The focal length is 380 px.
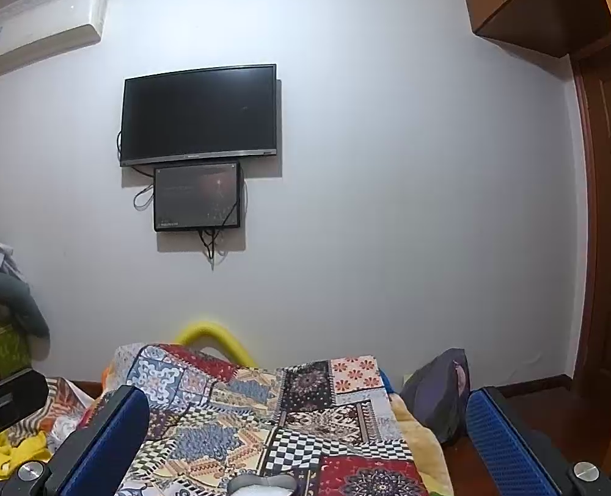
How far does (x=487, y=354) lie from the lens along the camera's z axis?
1.819m

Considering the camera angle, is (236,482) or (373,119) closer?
(236,482)

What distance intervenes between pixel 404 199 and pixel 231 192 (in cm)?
79.7

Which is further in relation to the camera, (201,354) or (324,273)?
(324,273)

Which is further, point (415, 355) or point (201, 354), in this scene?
point (415, 355)

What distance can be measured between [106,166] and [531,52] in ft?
8.057

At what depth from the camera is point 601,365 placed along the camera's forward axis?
1.513m

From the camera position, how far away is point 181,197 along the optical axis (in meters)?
1.600

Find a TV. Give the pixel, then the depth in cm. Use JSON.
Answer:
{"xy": [199, 114], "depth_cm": 159.2}

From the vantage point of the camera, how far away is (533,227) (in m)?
1.796

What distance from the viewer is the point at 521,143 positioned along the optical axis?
1768 millimetres

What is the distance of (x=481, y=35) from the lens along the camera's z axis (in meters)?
1.722

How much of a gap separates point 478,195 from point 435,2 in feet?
3.710

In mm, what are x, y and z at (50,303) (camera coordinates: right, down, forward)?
(-1339, 259, 1640)

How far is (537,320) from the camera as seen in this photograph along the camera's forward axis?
72.11 inches

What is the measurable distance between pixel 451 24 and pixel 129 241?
2.036 m

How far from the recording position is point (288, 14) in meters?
1.663

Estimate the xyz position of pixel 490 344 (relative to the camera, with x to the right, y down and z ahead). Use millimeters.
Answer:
(1005, 502, 1816)
